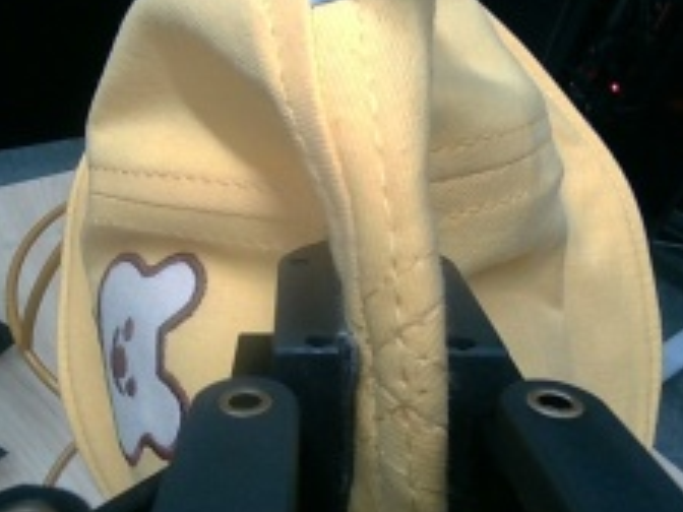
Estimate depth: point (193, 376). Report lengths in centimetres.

12.4

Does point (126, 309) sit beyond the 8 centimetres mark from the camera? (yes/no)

Yes

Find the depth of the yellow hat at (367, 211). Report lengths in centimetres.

8.1

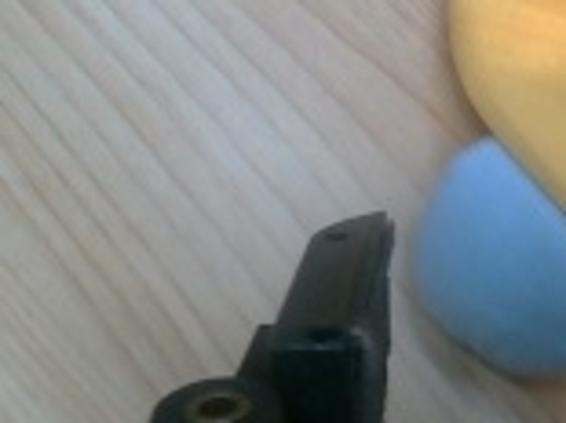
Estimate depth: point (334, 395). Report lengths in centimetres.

7.4

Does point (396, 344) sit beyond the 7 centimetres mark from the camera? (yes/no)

Yes

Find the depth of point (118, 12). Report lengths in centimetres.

17.1

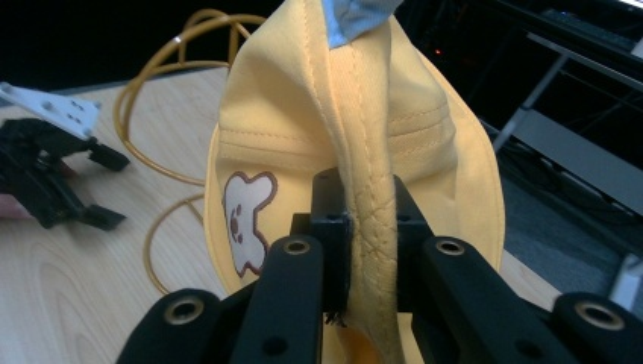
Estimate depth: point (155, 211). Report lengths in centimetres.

39.8

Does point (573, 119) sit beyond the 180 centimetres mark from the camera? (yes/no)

No

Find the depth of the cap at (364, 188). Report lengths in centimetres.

8.1

